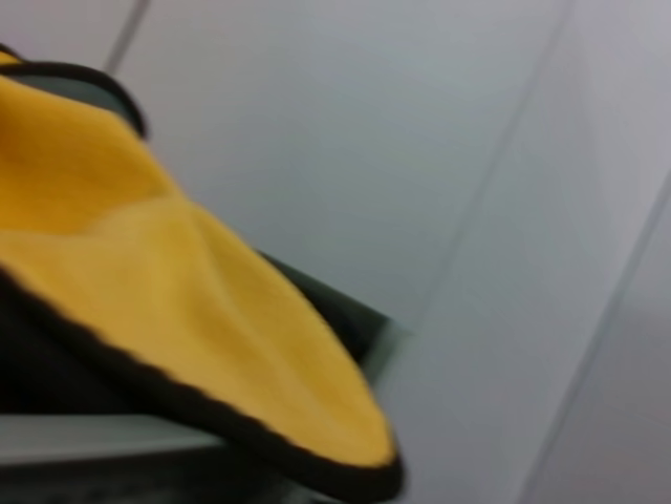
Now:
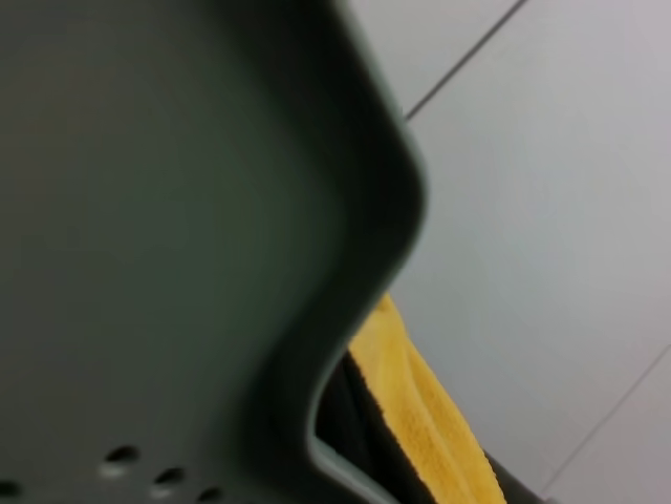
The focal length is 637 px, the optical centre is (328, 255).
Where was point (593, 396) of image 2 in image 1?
[469, 211]
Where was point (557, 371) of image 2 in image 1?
[429, 198]
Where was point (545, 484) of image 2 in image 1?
[444, 303]
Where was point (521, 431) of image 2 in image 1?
[410, 263]
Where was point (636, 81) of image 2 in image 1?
out of view
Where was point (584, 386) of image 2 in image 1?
[458, 205]
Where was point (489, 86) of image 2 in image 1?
out of view
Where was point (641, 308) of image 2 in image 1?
[494, 115]
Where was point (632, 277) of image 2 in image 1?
[480, 88]
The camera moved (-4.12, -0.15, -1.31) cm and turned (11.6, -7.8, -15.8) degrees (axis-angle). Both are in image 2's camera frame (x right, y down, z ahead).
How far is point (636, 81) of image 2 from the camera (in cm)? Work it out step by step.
In image 1: out of view, so can't triangulate
Depth ≈ 55.6 cm
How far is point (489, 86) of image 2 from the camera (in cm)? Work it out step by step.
In image 1: out of view, so can't triangulate
Depth ≈ 49.6 cm
